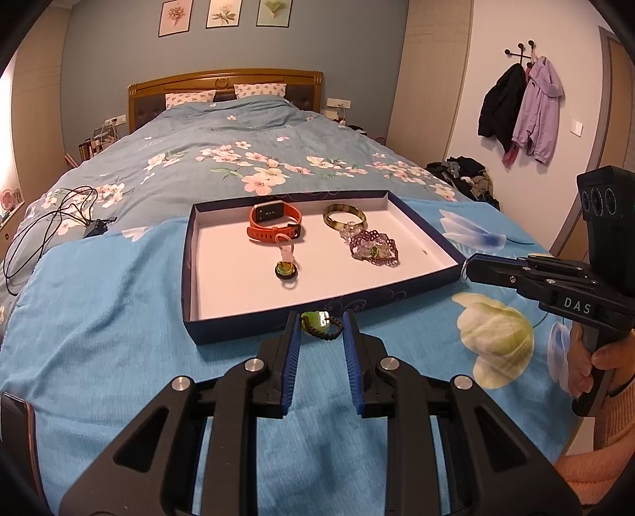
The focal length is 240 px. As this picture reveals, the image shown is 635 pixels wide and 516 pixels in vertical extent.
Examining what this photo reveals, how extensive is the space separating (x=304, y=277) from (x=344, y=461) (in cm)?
17.6

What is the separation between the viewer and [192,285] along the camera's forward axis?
204 millimetres

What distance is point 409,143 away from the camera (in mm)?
2196

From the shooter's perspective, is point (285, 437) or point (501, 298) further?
point (501, 298)

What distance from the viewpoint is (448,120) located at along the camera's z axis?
166.3cm

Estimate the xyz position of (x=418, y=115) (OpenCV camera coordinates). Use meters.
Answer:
(0.961, -1.382, 1.980)

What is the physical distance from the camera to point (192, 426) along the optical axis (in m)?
0.055

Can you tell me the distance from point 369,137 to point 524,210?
5.992ft

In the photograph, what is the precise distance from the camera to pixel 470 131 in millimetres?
1491

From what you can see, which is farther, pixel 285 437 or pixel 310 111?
pixel 310 111

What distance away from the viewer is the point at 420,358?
0.186 m

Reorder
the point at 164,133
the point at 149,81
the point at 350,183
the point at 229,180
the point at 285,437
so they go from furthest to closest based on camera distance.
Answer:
the point at 149,81, the point at 164,133, the point at 350,183, the point at 229,180, the point at 285,437

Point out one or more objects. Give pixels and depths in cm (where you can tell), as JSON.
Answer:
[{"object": "green-stone ring", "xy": [317, 322]}, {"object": "green pendant", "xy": [285, 271], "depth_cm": 23.4}, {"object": "gold bangle", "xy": [343, 216]}, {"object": "navy tray", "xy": [237, 332], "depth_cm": 17.7}, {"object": "purple beaded bracelet", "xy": [373, 250]}, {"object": "orange watch", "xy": [273, 222]}]

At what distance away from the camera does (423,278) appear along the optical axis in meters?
0.229

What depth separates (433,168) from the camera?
1.642 m

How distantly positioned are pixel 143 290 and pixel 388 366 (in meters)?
0.237

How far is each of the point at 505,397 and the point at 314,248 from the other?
10.46 inches

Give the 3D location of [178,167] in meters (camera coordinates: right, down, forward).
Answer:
(-0.382, -0.238, 0.547)
